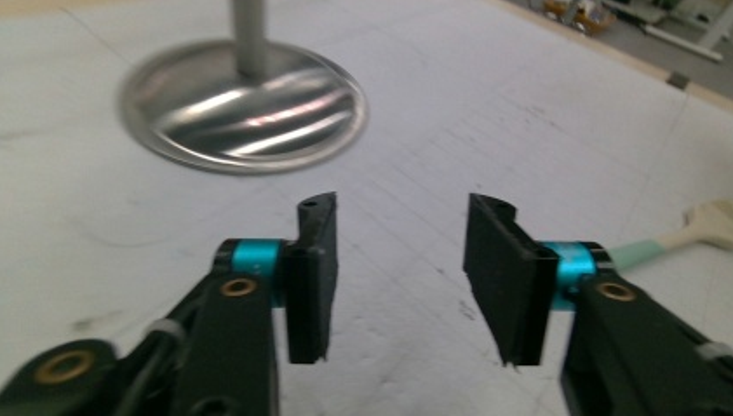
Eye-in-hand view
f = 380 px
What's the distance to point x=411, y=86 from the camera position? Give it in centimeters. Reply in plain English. The z-distance from the camera to point x=411, y=86 is 28.3cm.
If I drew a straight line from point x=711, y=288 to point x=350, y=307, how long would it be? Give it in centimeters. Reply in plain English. The vector from point x=711, y=288 to point x=350, y=307 has a length of 19.2cm.
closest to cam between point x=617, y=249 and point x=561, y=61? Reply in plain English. Looking at point x=617, y=249 and point x=561, y=61, what sits nearer the lens is point x=617, y=249.
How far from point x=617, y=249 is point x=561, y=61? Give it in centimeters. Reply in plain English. A string stretched from point x=561, y=61 to point x=617, y=249 would measure 24.1cm.
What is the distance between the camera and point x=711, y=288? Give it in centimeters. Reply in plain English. The distance from the camera to point x=711, y=288 is 19.7cm.
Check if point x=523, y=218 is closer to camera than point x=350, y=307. no
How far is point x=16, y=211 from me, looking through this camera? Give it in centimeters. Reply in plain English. Point x=16, y=211 appears at a camera distance of 15.6cm.
